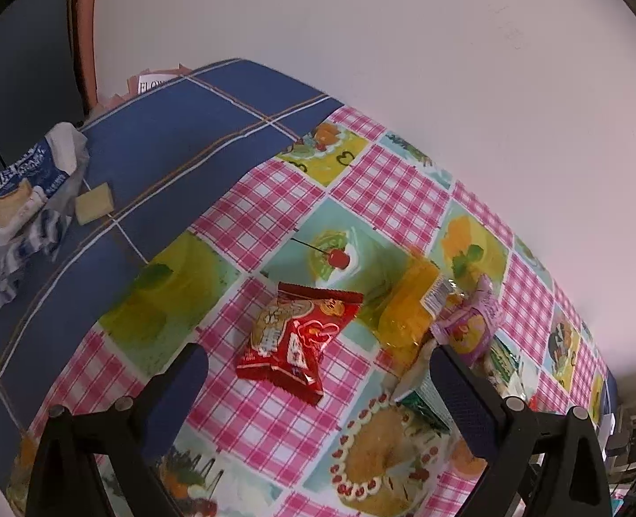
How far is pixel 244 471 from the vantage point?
14.0cm

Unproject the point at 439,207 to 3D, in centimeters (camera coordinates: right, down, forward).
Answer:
(14.9, -6.4, 30.8)

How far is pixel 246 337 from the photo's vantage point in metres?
0.187

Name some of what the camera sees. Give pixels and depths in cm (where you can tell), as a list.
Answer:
- blue label [29, 187]
- red snack packet [300, 337]: 14.8 cm

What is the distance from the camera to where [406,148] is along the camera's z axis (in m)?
0.338

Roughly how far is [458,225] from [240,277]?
0.260m

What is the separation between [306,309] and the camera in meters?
0.157

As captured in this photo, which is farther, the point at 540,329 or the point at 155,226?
the point at 540,329

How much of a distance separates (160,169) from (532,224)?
1.594ft

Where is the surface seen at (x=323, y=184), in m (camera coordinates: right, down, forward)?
(0.006, -0.078, 0.279)

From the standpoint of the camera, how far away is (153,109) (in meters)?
0.273

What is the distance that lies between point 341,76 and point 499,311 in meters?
0.378

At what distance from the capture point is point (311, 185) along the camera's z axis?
0.273 meters

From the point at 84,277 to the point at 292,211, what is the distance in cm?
19.9

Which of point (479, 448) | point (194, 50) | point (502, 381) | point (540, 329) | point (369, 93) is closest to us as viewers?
point (479, 448)

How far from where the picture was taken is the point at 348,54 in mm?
315

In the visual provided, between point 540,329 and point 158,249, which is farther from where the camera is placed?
point 540,329

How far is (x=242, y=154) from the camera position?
0.269 metres
